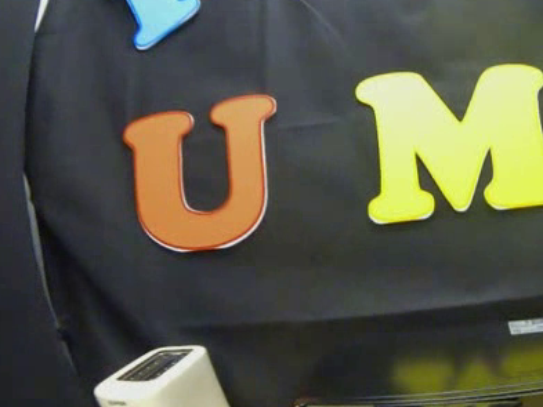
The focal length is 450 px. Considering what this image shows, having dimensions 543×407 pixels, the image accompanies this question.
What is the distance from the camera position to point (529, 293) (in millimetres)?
608

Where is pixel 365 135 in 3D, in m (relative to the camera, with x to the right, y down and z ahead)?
(0.153, -0.131, 0.725)

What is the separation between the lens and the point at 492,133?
0.664m

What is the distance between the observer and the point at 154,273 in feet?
2.689

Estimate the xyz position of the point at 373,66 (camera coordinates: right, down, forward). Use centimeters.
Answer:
(16.5, -27.8, 73.7)

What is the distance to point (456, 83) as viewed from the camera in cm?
69.3

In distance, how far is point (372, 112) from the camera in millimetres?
726

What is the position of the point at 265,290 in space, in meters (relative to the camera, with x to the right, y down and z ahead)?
(-0.014, 0.170, 0.765)

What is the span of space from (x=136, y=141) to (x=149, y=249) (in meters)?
0.232

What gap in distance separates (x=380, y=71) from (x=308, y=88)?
0.131m

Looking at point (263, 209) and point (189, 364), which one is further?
point (263, 209)

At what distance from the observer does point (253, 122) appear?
2.587 feet

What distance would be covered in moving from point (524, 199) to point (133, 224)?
27.94 inches

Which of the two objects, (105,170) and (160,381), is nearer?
(160,381)

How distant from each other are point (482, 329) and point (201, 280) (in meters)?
0.513

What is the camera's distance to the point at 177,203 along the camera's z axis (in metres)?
0.817

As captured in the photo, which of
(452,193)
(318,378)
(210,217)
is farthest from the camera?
(210,217)

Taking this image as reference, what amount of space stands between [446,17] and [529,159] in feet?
1.105

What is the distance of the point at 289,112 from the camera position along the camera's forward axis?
77.7 cm

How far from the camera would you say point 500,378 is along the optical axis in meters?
0.327

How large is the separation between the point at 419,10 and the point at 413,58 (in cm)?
11.4

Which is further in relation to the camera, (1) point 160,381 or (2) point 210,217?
(2) point 210,217

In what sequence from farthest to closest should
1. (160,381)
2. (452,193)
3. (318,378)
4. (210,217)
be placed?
(210,217) > (452,193) > (160,381) > (318,378)
